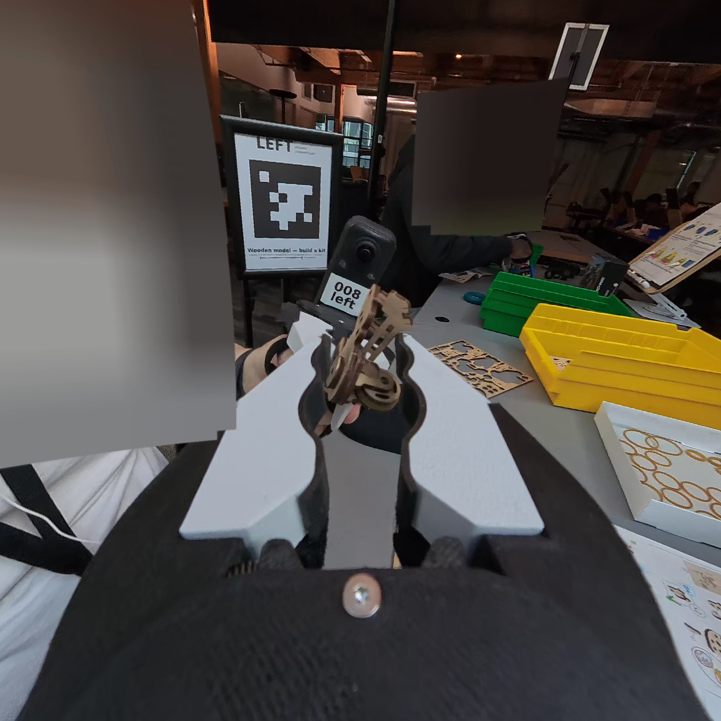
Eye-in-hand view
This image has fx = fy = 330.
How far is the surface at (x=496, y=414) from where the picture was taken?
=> ~9.0 centimetres
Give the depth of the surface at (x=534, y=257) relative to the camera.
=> ~146.6 centimetres
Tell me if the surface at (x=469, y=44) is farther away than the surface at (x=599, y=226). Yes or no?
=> no
